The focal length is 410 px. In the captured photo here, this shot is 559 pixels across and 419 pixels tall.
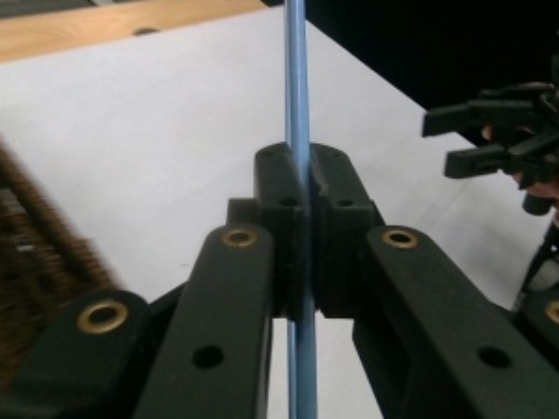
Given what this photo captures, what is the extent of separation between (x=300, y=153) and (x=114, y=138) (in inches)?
11.72

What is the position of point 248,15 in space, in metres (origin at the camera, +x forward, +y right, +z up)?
(0.593, -0.046, 0.284)

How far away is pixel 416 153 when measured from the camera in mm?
511

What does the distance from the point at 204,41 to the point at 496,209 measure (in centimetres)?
41.8

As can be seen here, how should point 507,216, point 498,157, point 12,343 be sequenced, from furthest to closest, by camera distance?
point 507,216
point 498,157
point 12,343

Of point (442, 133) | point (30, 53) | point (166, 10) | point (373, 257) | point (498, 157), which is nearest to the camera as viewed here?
point (373, 257)

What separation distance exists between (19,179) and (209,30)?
1.369 feet

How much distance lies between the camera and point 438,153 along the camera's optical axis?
527 millimetres

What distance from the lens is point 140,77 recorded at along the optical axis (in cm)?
43.0

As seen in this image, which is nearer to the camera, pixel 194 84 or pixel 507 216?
pixel 194 84

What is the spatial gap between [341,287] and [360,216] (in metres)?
0.017

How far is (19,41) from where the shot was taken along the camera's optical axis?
0.428 m

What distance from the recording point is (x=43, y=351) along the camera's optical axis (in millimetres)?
56

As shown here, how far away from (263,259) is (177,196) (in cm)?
28.8

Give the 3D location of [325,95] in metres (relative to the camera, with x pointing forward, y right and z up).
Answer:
(0.525, 0.058, 0.147)

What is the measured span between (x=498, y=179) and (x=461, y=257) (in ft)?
0.572

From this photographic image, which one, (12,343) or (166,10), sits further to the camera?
(166,10)

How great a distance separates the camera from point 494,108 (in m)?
0.344

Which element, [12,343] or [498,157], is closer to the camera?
[12,343]

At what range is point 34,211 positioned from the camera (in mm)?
182

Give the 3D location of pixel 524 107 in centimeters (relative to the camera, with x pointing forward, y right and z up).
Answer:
(33.2, 19.9, 8.3)

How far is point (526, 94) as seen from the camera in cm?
35.0

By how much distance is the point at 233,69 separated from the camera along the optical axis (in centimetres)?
49.6
